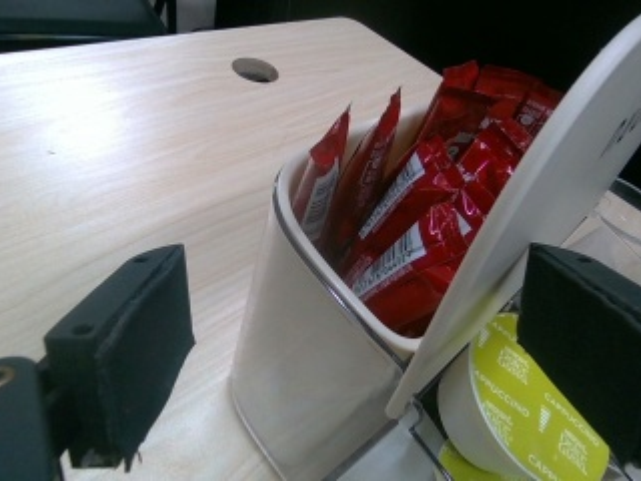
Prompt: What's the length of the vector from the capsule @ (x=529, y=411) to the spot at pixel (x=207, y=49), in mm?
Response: 446 millimeters.

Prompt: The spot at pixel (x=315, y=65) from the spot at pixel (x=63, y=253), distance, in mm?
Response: 356 millimeters.

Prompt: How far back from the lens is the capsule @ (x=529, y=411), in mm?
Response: 131 millimeters.

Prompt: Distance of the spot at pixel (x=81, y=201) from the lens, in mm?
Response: 277 millimeters.

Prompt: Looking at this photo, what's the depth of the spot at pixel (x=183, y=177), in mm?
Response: 318 millimeters.

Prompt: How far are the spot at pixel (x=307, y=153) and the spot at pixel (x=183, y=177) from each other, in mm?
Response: 200 millimeters.

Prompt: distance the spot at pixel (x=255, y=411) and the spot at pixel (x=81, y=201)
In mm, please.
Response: 181 millimeters.

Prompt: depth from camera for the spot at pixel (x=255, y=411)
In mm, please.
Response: 197 millimeters.

